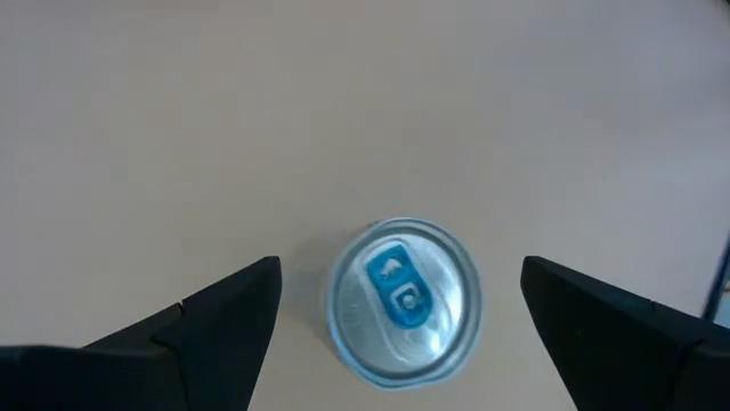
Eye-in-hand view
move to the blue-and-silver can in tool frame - 0.001 m right, then 0.004 m down, then 0.003 m back
